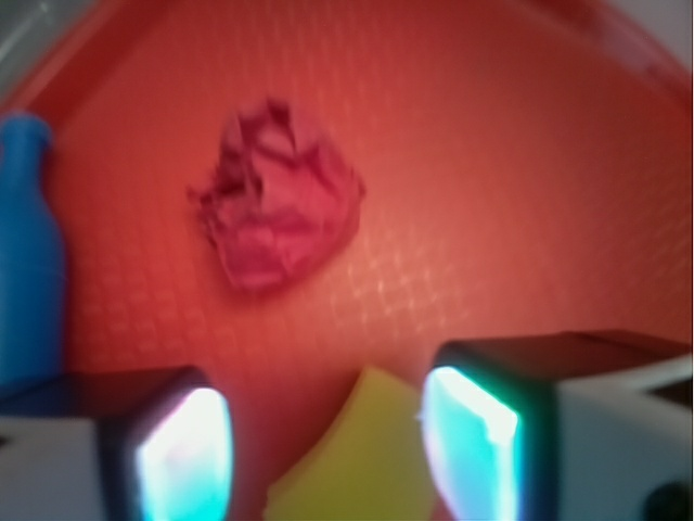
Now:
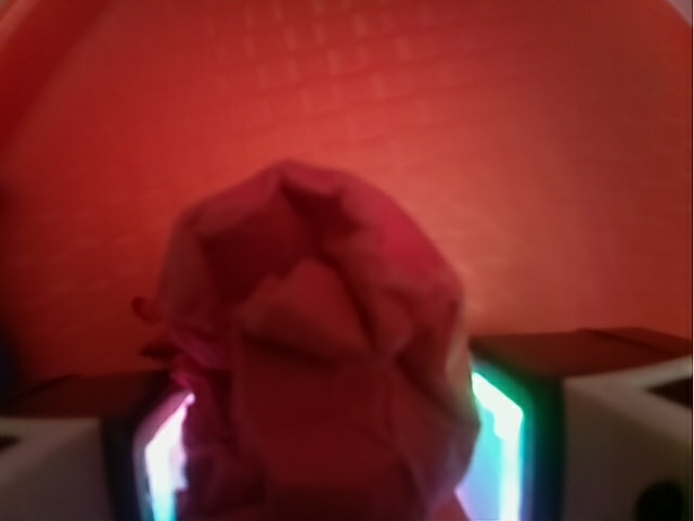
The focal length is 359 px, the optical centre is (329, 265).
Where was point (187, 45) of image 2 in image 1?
[208, 27]
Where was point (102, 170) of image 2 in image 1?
[152, 97]
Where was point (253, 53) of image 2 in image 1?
[249, 33]
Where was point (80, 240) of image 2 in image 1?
[135, 137]
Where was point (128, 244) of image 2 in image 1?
[166, 140]
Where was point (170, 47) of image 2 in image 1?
[197, 28]
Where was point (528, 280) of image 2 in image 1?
[421, 170]
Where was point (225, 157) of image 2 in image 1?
[229, 92]
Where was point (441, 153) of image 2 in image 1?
[366, 93]
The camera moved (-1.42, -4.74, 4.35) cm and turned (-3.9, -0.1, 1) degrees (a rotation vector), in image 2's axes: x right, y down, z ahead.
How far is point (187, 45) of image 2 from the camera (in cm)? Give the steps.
In image 1: (208, 27)
Lens distortion: too large to triangulate
Depth by eye ~ 8.5 cm
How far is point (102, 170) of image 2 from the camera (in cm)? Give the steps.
In image 1: (152, 97)
Lens distortion: too large to triangulate
Depth by eye ~ 7.9 cm
